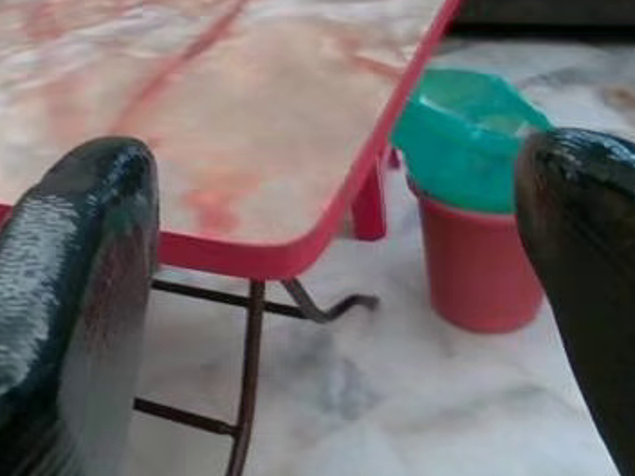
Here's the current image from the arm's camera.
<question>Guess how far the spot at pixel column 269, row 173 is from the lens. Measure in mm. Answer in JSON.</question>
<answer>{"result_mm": 310}</answer>
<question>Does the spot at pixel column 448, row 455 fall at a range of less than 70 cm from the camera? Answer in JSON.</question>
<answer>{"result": false}</answer>
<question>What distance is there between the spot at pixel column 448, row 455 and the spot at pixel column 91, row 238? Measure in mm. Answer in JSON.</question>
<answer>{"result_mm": 1005}</answer>
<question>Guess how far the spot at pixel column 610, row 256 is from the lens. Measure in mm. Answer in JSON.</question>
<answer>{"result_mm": 77}</answer>
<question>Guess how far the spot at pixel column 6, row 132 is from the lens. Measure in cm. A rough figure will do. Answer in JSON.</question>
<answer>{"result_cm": 36}</answer>
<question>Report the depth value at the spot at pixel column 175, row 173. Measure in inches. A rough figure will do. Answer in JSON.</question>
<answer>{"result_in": 12}</answer>
